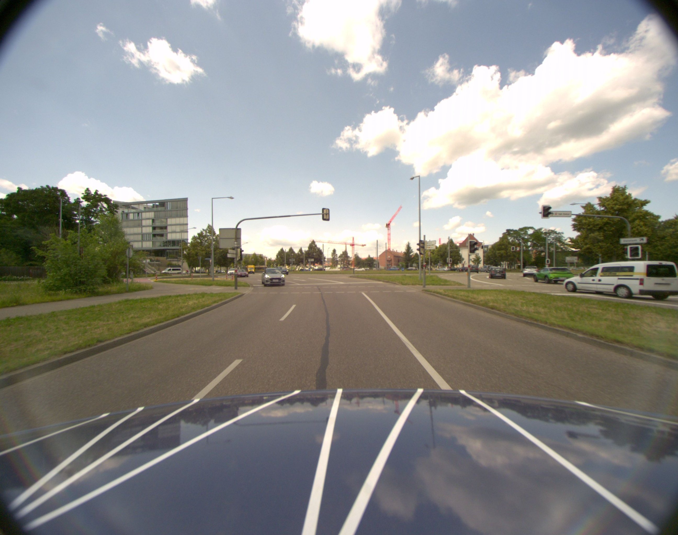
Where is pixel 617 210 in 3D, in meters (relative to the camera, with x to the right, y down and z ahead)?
(28.95, -6.26, 24.88)

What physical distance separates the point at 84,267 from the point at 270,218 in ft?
34.2

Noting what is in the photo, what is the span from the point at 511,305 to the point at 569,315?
1.84 meters

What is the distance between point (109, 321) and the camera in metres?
7.28

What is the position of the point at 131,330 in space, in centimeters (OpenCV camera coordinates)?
(-541, 157, 617)

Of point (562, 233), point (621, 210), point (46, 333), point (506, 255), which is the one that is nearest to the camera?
point (46, 333)

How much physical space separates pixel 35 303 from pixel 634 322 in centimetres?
2071

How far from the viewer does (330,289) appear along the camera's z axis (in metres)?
17.5

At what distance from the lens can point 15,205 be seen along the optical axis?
36.4 meters

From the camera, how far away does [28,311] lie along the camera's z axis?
9.11m

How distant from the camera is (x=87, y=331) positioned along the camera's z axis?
6.26 m

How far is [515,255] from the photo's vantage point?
68711 millimetres

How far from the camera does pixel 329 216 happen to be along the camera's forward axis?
19.0 meters

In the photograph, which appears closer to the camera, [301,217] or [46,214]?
[301,217]

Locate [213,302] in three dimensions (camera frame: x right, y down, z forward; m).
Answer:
(-5.98, 1.52, 11.18)

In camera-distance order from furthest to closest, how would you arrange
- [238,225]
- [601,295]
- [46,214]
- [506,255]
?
[506,255]
[46,214]
[238,225]
[601,295]

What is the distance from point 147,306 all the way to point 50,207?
48952 millimetres

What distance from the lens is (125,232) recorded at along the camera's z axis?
20.4 meters

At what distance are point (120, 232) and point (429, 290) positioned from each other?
83.1 feet

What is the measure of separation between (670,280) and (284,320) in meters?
15.4

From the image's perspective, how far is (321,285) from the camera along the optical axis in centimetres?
2166

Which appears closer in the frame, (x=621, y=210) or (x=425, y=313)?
(x=425, y=313)

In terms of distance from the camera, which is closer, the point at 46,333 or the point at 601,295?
the point at 46,333
